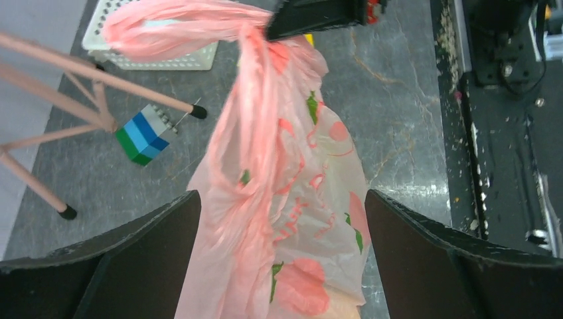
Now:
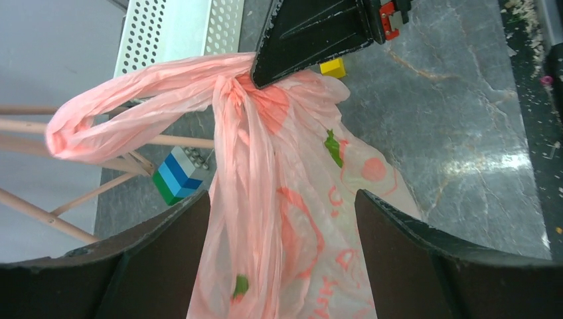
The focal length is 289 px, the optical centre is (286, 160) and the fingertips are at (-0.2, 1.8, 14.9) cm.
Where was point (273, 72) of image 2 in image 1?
[283, 31]
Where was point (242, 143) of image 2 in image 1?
[258, 73]
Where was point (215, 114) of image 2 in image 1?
[241, 48]
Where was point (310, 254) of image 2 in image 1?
[290, 174]
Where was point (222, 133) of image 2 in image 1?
[246, 61]
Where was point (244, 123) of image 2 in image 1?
[261, 59]
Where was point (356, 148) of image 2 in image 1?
[329, 111]
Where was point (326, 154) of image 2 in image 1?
[307, 109]
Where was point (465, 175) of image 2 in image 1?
[400, 154]
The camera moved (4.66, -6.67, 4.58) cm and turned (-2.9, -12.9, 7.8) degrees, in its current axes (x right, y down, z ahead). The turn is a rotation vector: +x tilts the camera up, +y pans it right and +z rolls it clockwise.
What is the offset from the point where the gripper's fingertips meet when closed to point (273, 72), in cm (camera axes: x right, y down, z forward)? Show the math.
Same point in image 1: (283, 31)
Lens distortion: small
Without the rotation = (283, 31) rotated by (2.9, 12.9, -7.8) degrees = (330, 8)
Parallax in y = 8 − 72 = -64 px
Pixels from centre = 8 − 160 = -152 px
Depth = (focal length × move down − pixels from centre × move ahead) ÷ parallax = (289 × (-6.67) − (-152) × 4.58) ÷ (-64) = (-1927.63 − (-696.16)) ÷ (-64) = -1231.47 ÷ (-64) = 19.2 cm
Right of the camera = (x − centre x) × depth ÷ focal length = (273 − 286) × 19.2 ÷ 289 = -0.9 cm
Down from the camera = (y − centre y) × depth ÷ focal length = (72 − 160) × 19.2 ÷ 289 = -5.8 cm
Offset = (right, down, depth) − fingertips = (-0.9, -5.8, 19.2) − (-0.2, 1.8, 14.9) = (-0.7, -7.6, 4.3) cm
Between the fingers? no
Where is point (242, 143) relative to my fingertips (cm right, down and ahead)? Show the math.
Same point in image 1: (258, 73)
Lens distortion: small
Without the rotation = (258, 73) rotated by (2.9, 12.9, -7.8) degrees = (310, 57)
Parallax in y = 57 − 143 = -86 px
Pixels from centre = 57 − 160 = -103 px
Depth = (focal length × move down − pixels from centre × move ahead) ÷ parallax = (289 × (-6.67) − (-103) × 4.58) ÷ (-86) = (-1927.63 − (-471.74)) ÷ (-86) = -1455.89 ÷ (-86) = 16.9 cm
Right of the camera = (x − centre x) × depth ÷ focal length = (242 − 286) × 16.9 ÷ 289 = -2.6 cm
Down from the camera = (y − centre y) × depth ÷ focal length = (143 − 160) × 16.9 ÷ 289 = -1.0 cm
Offset = (right, down, depth) − fingertips = (-2.6, -1.0, 16.9) − (-0.2, 1.8, 14.9) = (-2.4, -2.8, 2.0) cm
Between the fingers? no
